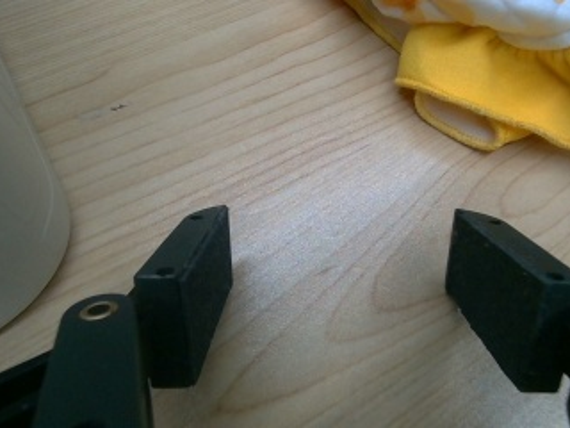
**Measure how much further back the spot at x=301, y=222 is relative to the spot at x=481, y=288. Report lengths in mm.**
The camera's distance to the spot at x=301, y=222 is greater than its distance to the spot at x=481, y=288 by 39 mm.

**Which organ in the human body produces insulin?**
The pancreas

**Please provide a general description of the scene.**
The photograph looks down at a light surface with a wood-grain pattern, with two black gripper jaws in the foreground. A yellow fabric item with a white and yellow patterned section lies at the upper right. Part of a smooth, pale object is visible at the left edge.

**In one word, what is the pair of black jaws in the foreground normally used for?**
Gripping

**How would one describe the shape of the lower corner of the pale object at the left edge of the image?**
Smoothly rounded

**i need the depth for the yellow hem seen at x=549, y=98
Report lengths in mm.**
The yellow hem seen at x=549, y=98 is at a depth of 122 mm.

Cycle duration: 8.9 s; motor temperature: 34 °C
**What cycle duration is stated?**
8.9 s

